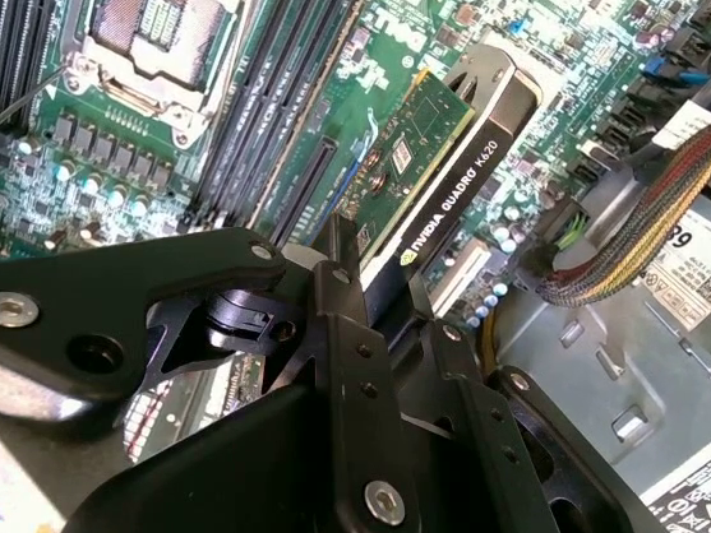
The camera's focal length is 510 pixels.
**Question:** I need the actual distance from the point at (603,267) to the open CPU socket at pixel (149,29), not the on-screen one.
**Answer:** Close to 228 mm.

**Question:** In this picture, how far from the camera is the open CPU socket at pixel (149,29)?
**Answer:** Estimated at 233 mm.

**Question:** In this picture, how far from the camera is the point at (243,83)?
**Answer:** Depth: 246 mm.

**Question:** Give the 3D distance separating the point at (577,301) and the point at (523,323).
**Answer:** Roughly 72 mm in a straight line.

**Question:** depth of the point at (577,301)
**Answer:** I'd say 219 mm.

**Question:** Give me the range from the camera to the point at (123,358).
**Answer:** Roughly 66 mm from the viewpoint.

